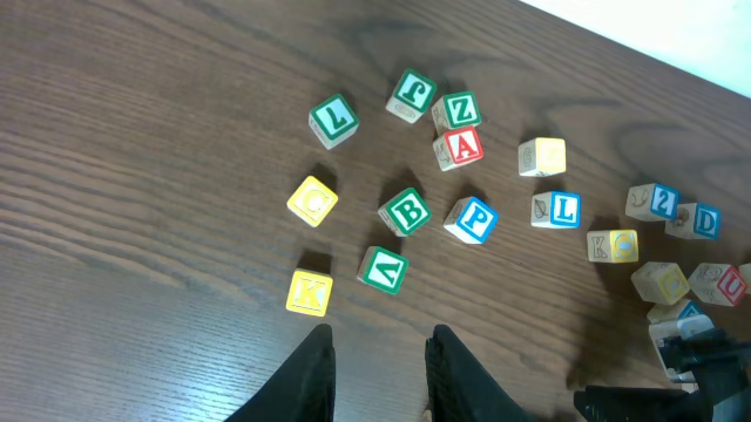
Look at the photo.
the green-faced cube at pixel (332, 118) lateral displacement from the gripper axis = left: 0.037 metres
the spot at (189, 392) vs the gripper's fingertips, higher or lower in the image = lower
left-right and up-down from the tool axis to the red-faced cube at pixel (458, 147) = right: 0.068 metres; down: 0.022 metres
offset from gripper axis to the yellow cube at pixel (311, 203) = left: 0.052 metres; down: 0.053 metres
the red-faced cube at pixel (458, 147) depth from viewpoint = 0.325 metres
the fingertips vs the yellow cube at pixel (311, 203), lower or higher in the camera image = lower
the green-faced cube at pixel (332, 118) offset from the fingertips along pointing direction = 0.235 metres
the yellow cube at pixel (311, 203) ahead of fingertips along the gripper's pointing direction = 0.198 metres
